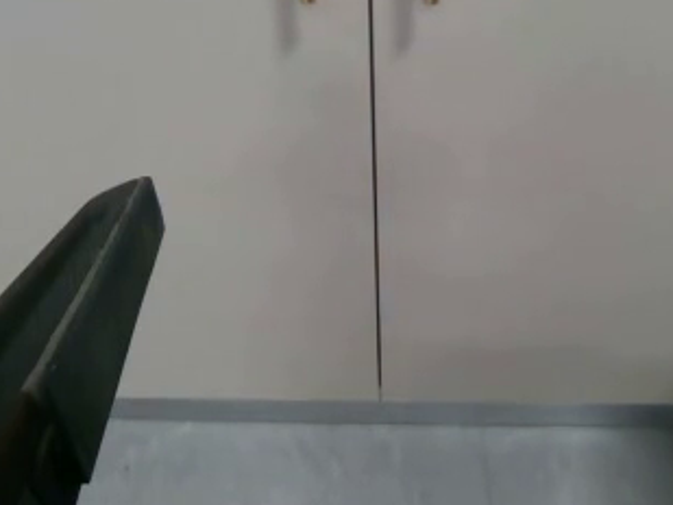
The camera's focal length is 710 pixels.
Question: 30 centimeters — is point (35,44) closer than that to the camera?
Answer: No

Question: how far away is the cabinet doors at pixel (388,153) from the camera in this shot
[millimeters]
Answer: Around 566 millimeters

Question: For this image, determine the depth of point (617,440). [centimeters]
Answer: Around 83.7 centimeters

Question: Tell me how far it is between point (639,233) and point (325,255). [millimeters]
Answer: Around 276 millimeters

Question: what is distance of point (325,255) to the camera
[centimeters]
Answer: Around 64.3 centimeters

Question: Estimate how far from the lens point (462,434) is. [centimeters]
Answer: Around 85.8 centimeters

